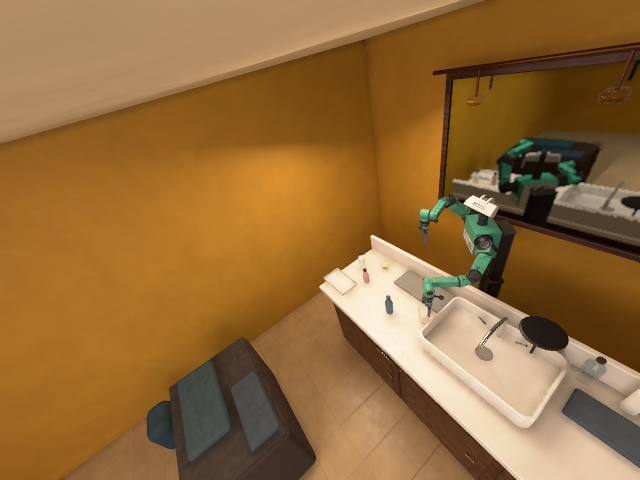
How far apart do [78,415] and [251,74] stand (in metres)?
3.436

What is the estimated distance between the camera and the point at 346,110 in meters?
2.559

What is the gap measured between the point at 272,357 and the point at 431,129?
9.846ft

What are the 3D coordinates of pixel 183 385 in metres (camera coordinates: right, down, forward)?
(-1.092, 1.164, 1.916)

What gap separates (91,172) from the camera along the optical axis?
1639 millimetres

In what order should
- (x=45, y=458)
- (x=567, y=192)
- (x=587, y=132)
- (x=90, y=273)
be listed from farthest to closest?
(x=45, y=458)
(x=90, y=273)
(x=567, y=192)
(x=587, y=132)

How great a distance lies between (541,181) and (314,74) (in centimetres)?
203.4

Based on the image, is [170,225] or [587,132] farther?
[170,225]

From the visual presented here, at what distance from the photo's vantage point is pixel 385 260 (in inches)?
94.98

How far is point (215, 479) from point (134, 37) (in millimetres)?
2111

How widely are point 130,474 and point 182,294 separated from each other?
1.746 meters

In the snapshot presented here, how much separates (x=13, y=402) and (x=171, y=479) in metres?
1.423

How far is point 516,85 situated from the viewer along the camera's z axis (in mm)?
1532

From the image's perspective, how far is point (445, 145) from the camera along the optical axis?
2.092m

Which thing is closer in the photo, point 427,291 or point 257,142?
point 427,291

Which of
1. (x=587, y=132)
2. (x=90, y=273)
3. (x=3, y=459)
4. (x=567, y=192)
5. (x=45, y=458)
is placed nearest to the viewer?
(x=587, y=132)

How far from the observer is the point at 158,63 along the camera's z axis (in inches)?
12.30

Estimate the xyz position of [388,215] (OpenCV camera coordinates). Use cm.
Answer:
(98.9, -35.4, 345.9)

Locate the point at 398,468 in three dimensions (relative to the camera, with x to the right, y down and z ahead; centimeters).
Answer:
(61.6, 179.3, 187.9)

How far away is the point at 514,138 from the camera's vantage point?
1681 mm

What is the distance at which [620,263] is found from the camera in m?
1.663

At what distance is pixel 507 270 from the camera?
2.382 meters
